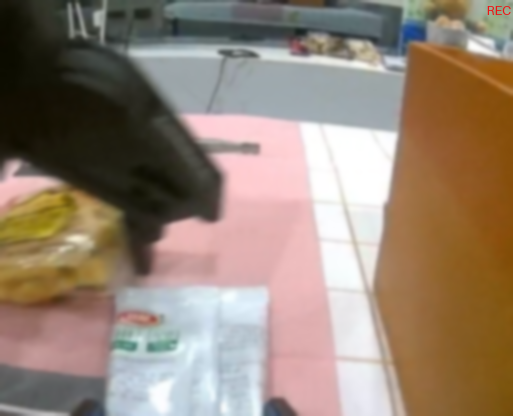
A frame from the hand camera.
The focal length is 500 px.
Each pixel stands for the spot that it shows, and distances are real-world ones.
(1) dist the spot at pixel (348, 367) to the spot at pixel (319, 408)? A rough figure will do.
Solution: 26 mm.
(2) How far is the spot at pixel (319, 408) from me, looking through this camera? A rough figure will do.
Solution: 165 mm.
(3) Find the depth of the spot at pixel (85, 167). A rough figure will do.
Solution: 159 mm.
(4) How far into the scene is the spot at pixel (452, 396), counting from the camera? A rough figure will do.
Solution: 130 mm.
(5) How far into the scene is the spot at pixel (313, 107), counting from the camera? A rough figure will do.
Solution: 1439 mm.
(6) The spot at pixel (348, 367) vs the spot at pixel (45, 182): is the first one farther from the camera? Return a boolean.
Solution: False
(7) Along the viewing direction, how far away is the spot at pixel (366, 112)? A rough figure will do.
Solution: 1433 mm.
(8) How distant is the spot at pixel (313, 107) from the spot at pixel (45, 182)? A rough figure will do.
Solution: 1184 mm.
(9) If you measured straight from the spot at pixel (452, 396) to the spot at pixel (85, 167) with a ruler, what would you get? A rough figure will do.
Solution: 130 mm.
